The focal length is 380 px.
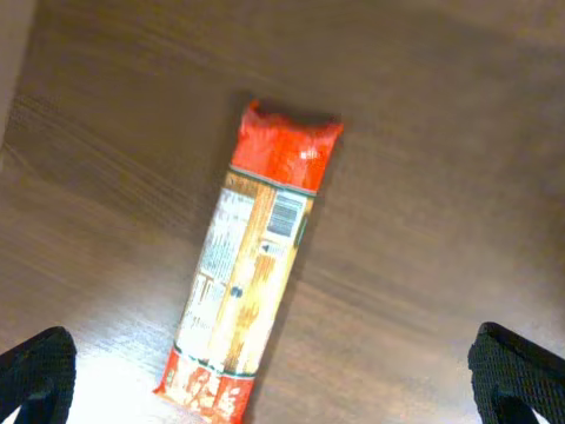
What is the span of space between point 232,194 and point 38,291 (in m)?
0.27

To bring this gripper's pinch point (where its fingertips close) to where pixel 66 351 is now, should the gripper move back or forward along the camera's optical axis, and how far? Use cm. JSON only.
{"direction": "back", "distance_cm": 1.7}

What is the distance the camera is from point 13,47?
1.337 feet

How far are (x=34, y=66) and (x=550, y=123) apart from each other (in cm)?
51.1

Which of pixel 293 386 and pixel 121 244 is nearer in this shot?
pixel 293 386

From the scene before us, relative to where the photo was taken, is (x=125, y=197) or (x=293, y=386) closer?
(x=293, y=386)

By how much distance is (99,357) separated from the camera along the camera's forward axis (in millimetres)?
91

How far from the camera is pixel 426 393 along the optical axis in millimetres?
344

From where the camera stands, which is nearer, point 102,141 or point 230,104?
point 230,104

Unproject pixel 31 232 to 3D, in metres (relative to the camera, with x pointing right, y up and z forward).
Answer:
(-0.280, -0.023, 0.428)

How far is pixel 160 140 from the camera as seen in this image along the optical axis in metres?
0.39

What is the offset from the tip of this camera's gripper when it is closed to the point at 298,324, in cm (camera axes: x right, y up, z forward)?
(1.5, -7.4, 27.1)

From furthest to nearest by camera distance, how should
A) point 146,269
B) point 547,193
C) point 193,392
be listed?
point 146,269
point 193,392
point 547,193

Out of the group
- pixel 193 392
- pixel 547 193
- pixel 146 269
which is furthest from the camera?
pixel 146 269

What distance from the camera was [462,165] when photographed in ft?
1.08

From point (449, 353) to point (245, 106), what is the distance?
29.5 cm

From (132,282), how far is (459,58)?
0.38 m

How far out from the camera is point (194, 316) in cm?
35.6

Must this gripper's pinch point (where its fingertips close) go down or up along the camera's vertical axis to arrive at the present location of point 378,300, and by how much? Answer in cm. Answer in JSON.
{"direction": "down", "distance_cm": 4.8}

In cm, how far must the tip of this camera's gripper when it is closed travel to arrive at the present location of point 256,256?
24.6

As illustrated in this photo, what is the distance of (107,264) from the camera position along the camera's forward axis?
408 millimetres

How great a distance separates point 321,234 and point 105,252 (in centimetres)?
23.2

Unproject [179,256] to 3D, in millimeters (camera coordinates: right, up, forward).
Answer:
(-104, -45, 390)

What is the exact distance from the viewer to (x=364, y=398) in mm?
357

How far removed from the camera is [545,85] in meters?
0.31

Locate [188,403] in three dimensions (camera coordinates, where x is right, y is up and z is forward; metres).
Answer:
(-0.089, -0.182, 0.363)

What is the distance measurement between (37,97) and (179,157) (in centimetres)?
18.2
